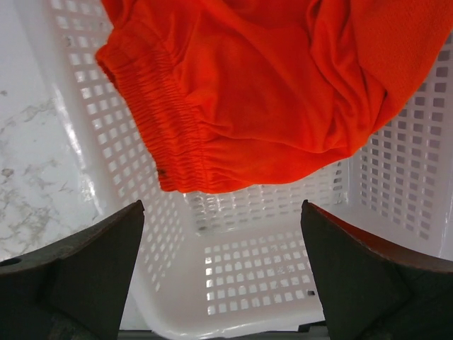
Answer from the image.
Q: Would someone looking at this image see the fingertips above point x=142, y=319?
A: Yes.
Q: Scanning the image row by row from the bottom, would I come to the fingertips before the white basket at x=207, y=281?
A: No.
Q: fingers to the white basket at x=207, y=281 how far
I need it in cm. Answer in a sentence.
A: The gap between the jaw tips and the white basket is about 15.3 centimetres.
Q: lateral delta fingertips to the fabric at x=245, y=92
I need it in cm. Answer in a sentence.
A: The lateral offset of the fabric from the gripper fingertips is 1.8 centimetres right.
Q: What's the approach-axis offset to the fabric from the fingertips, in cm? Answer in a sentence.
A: Looking down the gripper's axis, the fingertips are behind the fabric by 9.5 centimetres.
